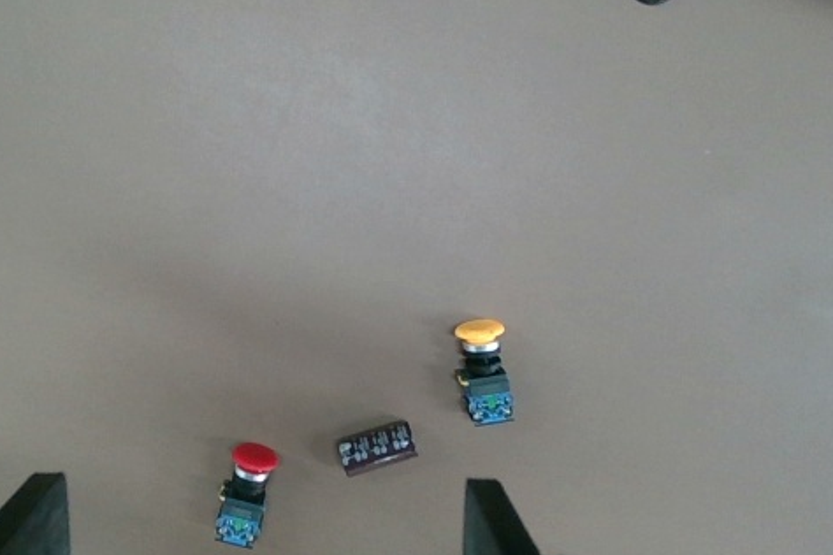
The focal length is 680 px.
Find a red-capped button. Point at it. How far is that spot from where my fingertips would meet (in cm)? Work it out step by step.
Where the fingertips would meet: pixel (272, 496), depth ≈ 16.4 cm
Red-capped button: pixel (252, 457), depth ≈ 55.6 cm
Forward = object depth - fingertip depth = 55.6 - 16.4 = 39.2 cm
Right of the fingertips ≈ -4.2 cm
Down from the fingertips ≈ 11.1 cm
Distance = sqrt(forward^2 + right^2 + down^2) = sqrt(39.2^2 + (-4.2)^2 + 11.1^2) = 41.0 cm
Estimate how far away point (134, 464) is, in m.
0.582
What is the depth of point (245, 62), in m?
0.551
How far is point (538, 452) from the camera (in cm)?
57.2
